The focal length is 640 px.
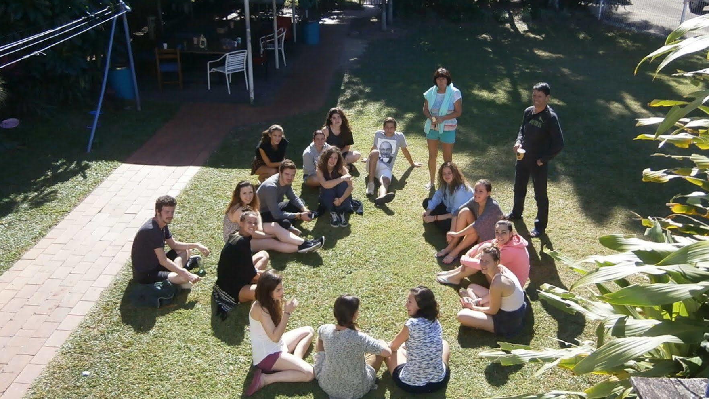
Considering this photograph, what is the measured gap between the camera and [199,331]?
18.9 feet

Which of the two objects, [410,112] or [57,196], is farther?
[410,112]

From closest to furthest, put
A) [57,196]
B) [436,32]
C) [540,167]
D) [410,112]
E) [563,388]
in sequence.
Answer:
[563,388]
[540,167]
[57,196]
[410,112]
[436,32]

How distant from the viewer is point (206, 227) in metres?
7.68

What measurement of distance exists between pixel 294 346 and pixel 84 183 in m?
5.00

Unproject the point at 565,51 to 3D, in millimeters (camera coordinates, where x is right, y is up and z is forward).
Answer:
(5649, 3939, 16980)

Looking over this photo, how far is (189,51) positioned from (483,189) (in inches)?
339

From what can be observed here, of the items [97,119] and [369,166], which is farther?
[97,119]

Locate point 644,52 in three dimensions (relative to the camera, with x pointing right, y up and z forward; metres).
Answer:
(7.55, 3.83, 16.51)

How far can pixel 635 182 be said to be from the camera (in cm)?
902

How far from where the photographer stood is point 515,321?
561 cm

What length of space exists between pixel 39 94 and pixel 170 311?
6754 mm

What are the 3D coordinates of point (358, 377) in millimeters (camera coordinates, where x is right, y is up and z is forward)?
(29, -1344, 4830)

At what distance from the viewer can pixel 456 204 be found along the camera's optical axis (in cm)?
746

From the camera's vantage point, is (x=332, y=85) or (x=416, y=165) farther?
(x=332, y=85)

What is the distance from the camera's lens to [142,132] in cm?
1103

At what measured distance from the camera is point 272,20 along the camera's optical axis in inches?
727

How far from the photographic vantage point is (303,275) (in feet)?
22.0

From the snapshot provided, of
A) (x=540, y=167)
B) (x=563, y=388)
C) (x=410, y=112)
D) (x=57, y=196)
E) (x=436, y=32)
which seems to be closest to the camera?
(x=563, y=388)

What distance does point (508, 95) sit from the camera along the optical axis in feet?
43.4

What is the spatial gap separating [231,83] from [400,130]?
4866mm

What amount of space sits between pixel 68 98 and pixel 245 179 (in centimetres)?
438

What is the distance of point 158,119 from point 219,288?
6.59 metres
